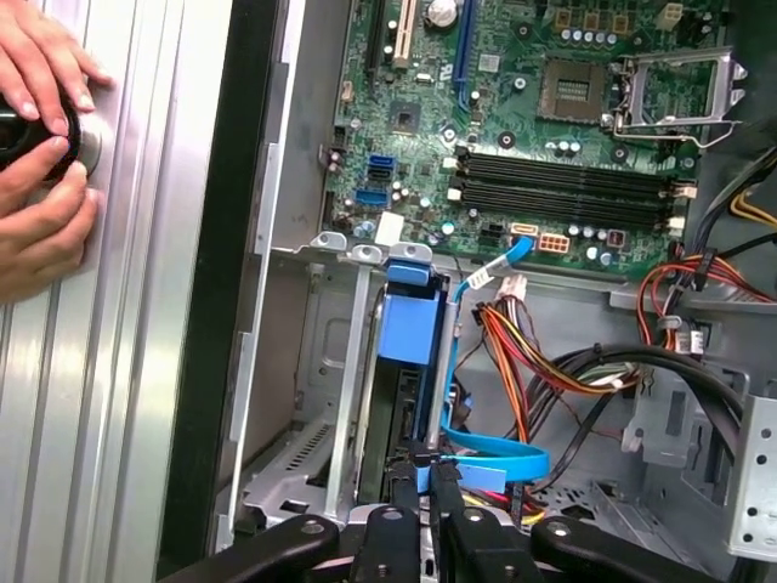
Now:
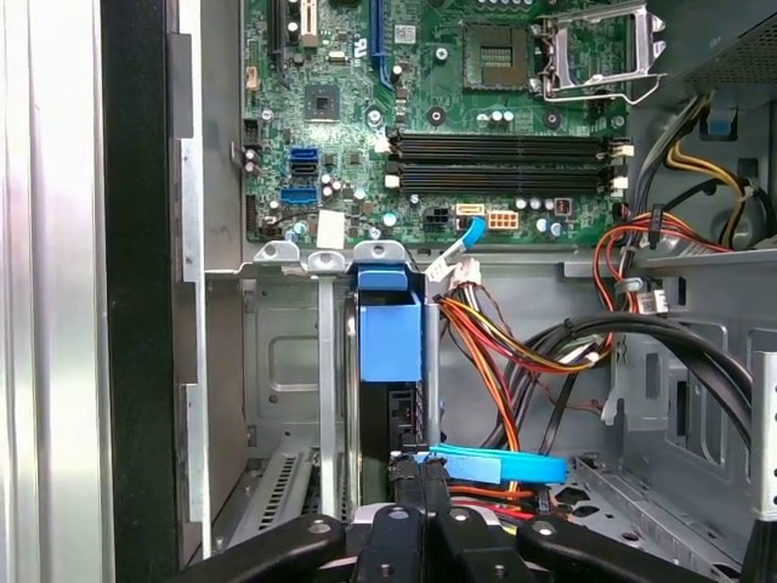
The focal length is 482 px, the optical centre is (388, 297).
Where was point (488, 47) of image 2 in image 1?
[566, 81]
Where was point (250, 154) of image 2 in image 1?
[335, 156]
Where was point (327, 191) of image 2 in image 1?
[395, 196]
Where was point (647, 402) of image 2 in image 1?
[667, 438]
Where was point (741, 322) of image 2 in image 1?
[763, 372]
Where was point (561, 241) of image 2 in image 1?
[611, 270]
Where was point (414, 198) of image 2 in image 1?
[473, 212]
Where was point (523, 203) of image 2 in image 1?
[576, 230]
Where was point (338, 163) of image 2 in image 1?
[410, 172]
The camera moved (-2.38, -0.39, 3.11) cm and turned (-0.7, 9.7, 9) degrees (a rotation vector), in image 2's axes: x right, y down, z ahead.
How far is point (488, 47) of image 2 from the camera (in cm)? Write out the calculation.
Match in image 1: (566, 81)
Lens distortion: small
Without the rotation = (566, 81) rotated by (0.7, -9.7, -9) degrees = (445, 65)
Disparity in x = 445 - 488 = -43 px
Pixels from centre = 445 - 388 = 57 px
Depth = (focal length · move right - pixels from centre · move ahead) / disparity = (482 · (-2.38) - 57 · 3.11) / (-43) = (-1147.16 - 177.27) / (-43) = -1324.43 / (-43) = 30.8 cm
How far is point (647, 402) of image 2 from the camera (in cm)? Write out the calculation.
Match in image 1: (667, 438)
Lens distortion: small
Without the rotation = (667, 438) rotated by (0.7, -9.7, -9) degrees = (583, 385)
Disparity in x = 583 - 647 = -64 px
Pixels from centre = 583 - 388 = 195 px
Depth = (focal length · move right - pixels from centre · move ahead) / disparity = (482 · (-2.38) - 195 · 3.11) / (-64) = (-1147.16 - 606.45) / (-64) = -1753.61 / (-64) = 27.4 cm
